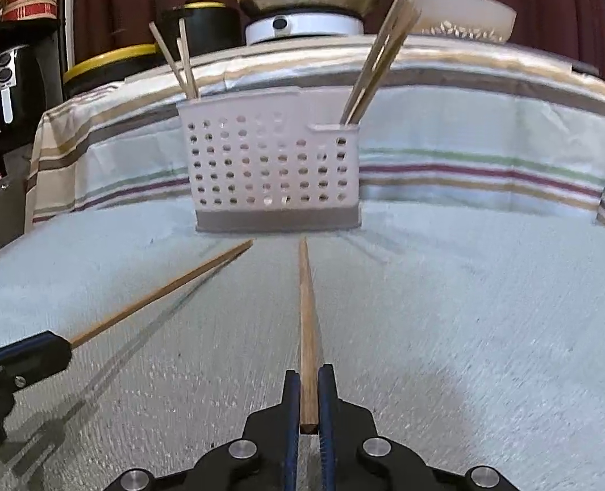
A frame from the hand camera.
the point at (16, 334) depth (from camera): 0.218 meters.
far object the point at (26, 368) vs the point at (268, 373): The point at (268, 373).
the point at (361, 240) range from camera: 0.325 meters.
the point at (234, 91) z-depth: 0.520 meters.
